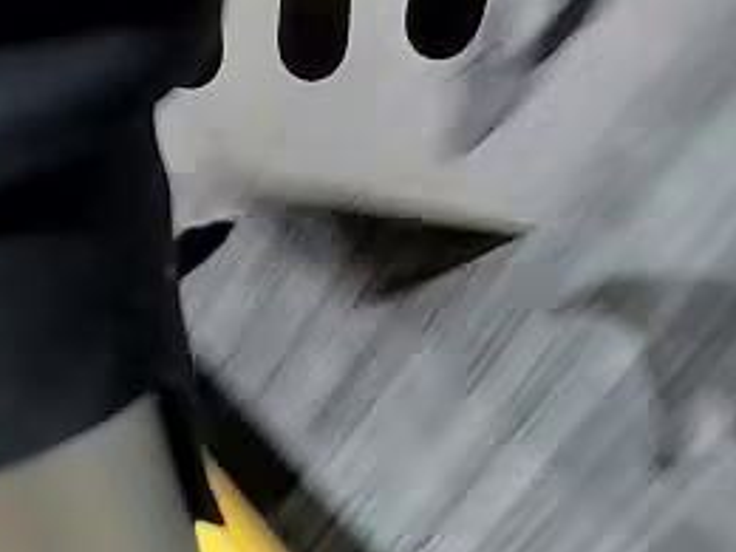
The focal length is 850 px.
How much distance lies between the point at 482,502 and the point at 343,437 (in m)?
0.110

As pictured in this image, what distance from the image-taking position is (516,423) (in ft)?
1.999

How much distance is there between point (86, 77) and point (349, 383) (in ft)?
1.992

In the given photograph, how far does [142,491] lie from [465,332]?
21.80 inches

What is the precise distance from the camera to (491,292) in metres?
0.615

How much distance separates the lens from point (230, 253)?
0.697 m

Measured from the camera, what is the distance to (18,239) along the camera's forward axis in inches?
2.30

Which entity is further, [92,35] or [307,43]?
[307,43]

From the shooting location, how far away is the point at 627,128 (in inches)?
22.66

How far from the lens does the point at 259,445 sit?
2.266ft

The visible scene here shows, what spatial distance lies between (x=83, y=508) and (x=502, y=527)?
572 mm

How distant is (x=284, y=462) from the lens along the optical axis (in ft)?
2.233

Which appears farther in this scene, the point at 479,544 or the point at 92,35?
the point at 479,544

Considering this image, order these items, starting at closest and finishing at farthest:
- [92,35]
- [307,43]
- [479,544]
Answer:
[92,35], [307,43], [479,544]

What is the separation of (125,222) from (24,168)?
11 millimetres

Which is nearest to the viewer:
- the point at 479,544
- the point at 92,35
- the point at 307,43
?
the point at 92,35

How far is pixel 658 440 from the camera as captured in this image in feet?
1.883

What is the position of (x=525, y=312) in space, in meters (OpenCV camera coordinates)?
(0.105, 0.024, 0.607)

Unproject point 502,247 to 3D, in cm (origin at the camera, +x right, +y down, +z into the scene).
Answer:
(9.1, -2.1, 61.0)

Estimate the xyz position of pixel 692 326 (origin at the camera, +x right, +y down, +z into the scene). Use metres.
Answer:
(0.199, 0.030, 0.567)

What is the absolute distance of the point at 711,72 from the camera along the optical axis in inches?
22.04
